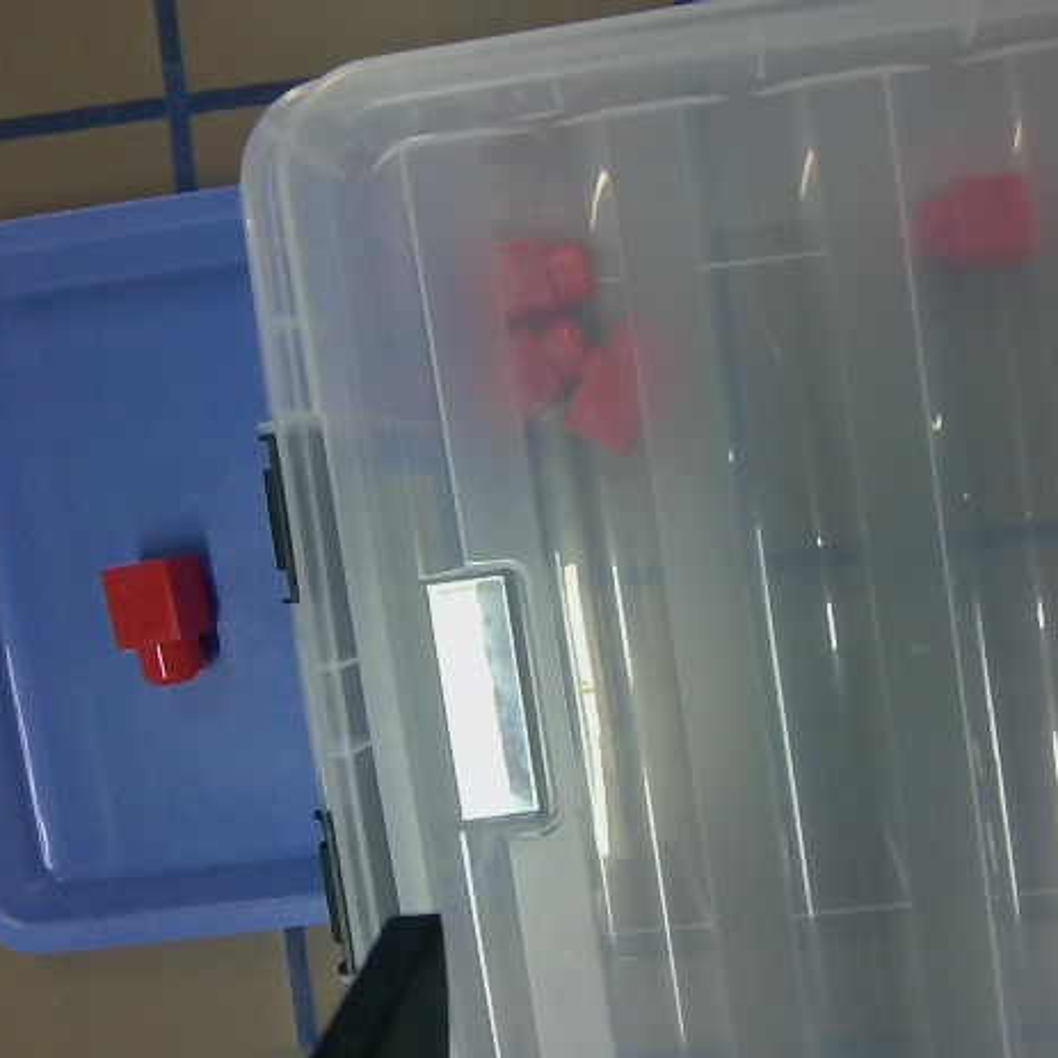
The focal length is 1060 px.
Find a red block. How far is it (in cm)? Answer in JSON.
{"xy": [158, 604], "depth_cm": 47.4}
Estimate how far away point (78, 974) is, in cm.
52.1
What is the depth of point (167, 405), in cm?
49.7
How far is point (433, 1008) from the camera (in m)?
0.140
